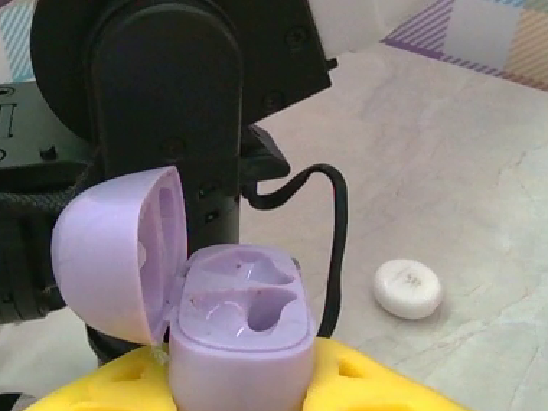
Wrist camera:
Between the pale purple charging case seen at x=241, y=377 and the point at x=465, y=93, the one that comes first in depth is the pale purple charging case seen at x=241, y=377.
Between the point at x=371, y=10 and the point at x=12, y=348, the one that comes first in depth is the point at x=371, y=10.
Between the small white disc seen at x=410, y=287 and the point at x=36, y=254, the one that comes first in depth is the point at x=36, y=254.
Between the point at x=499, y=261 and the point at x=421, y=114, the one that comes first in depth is the point at x=499, y=261.
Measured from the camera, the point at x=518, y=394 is 376 mm away.
